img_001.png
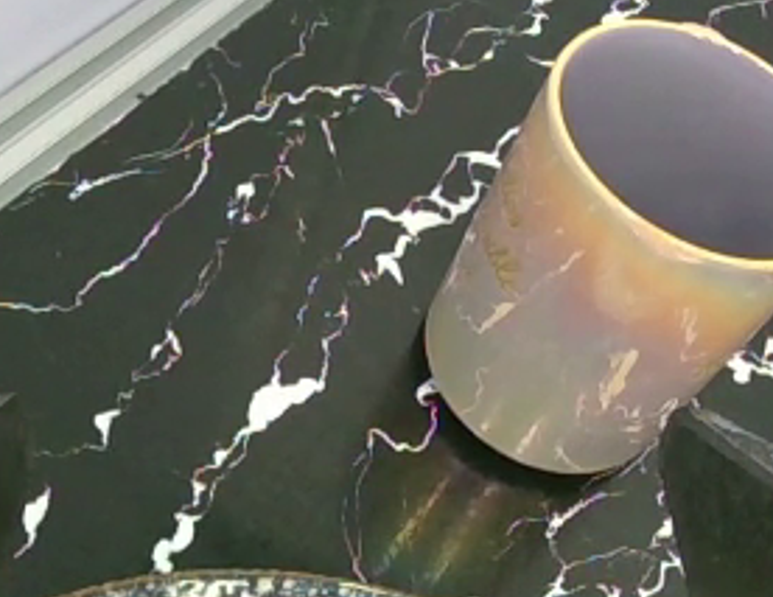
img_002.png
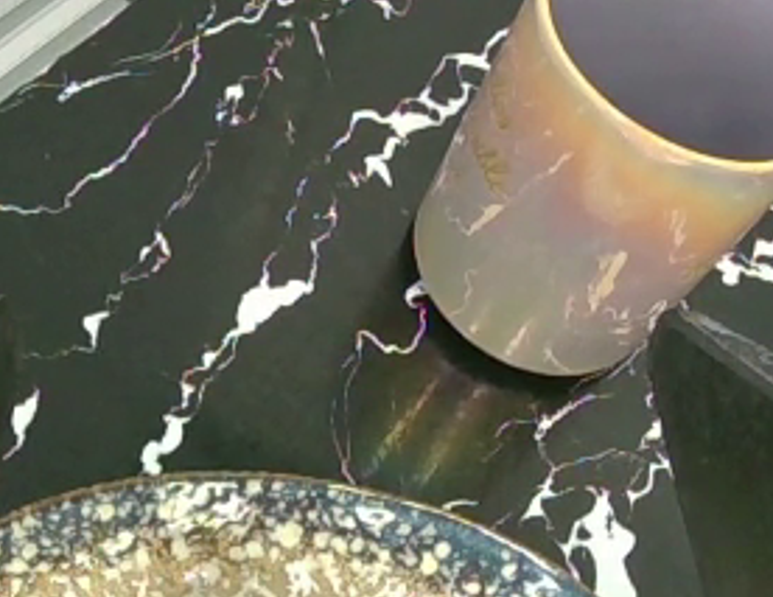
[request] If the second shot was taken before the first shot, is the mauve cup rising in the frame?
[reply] no
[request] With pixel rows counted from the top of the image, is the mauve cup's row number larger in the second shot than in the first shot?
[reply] no
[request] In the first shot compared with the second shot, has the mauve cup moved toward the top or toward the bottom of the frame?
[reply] toward the bottom
